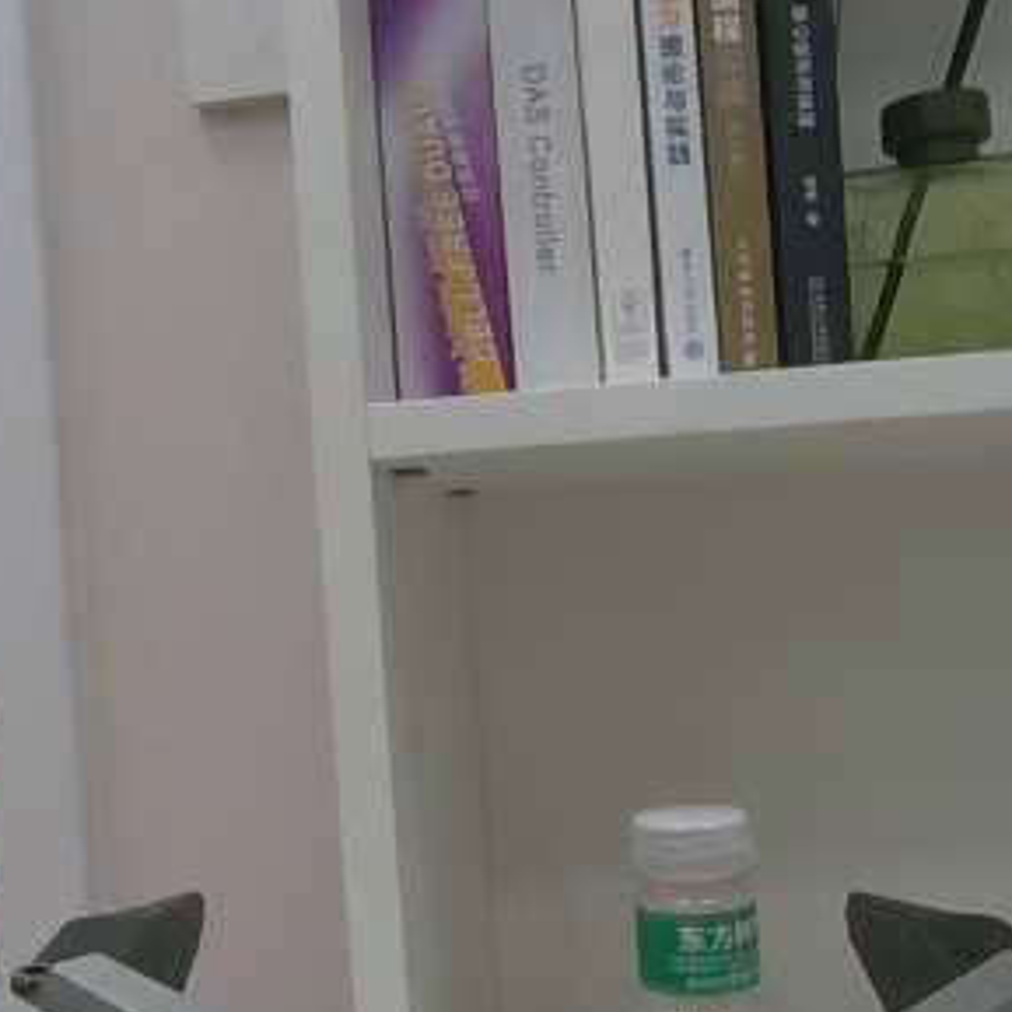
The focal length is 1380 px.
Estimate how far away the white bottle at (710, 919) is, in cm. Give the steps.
True size ≈ 4.0 cm
Opposite edges: (637, 922), (759, 918)
Size in the image = sqrt((759 - 637)^2 + (922 - 918)^2) = 122 px
Depth = focal length * true size / size in the image = 1380 * 4.0 / 122 = 45.2 cm
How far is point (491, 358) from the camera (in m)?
0.494
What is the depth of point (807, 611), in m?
0.655
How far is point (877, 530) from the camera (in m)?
0.649
